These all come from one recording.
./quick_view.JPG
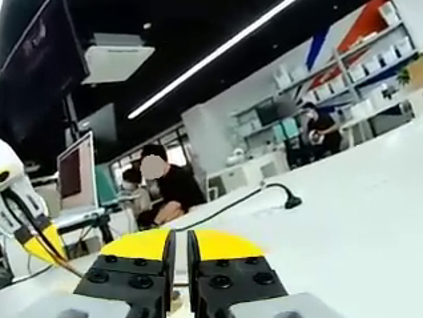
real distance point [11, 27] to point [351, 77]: 16.6 ft
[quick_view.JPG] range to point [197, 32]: 12.3 ft
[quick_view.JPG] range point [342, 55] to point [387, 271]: 16.4 ft
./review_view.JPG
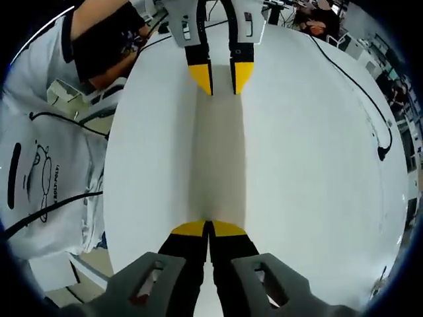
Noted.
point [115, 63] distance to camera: 1.3 ft
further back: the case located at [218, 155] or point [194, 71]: the case located at [218, 155]
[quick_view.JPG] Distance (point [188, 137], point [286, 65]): 8.2 ft
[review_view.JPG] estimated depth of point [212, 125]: 0.6 ft
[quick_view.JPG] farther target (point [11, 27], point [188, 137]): point [188, 137]
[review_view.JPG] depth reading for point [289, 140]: 0.6 ft
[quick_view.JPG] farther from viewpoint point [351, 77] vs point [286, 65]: point [286, 65]
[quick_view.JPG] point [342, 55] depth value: 14.1 ft
